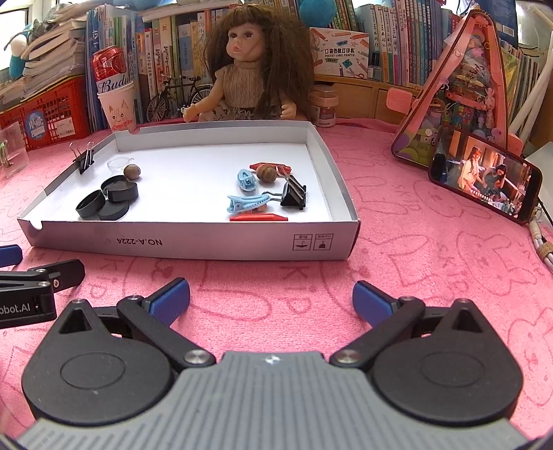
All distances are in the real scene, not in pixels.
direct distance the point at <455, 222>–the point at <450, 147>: 4.3 in
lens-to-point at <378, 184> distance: 10.9 in
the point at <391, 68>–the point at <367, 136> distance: 7.0 in
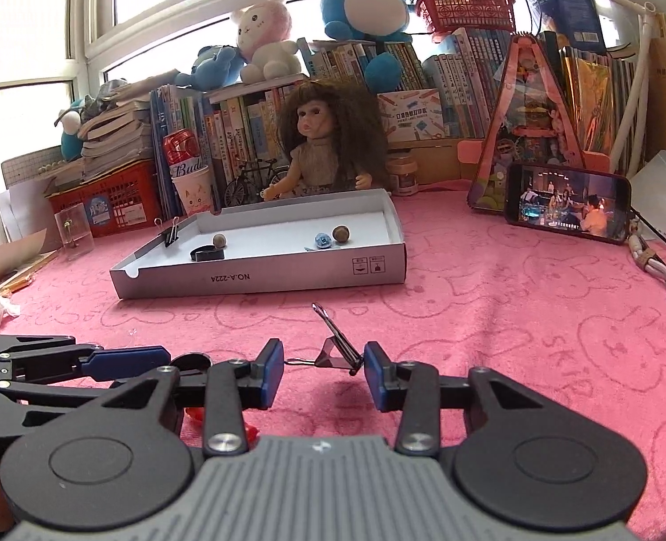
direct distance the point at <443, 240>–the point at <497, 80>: 17.4 in
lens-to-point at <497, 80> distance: 20.7 in
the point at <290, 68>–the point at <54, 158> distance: 28.1 in
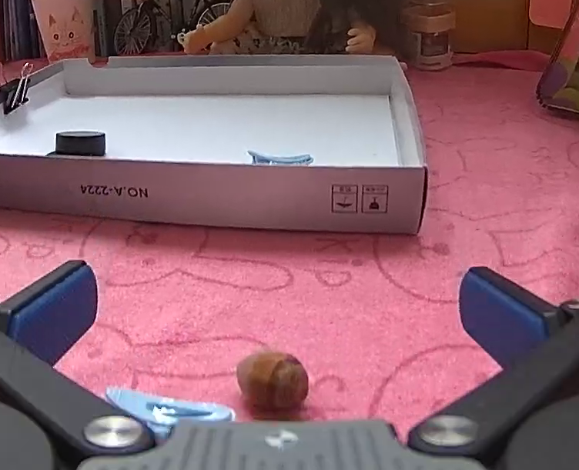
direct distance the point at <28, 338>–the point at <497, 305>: 3.6 in
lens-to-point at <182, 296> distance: 9.3 in
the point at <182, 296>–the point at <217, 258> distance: 1.2 in
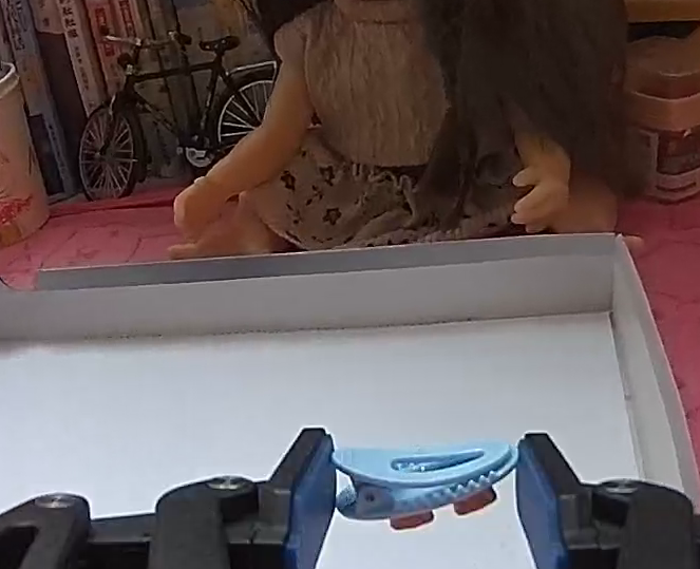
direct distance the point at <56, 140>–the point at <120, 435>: 11.3 in
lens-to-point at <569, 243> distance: 11.3 in
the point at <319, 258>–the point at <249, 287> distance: 1.2 in
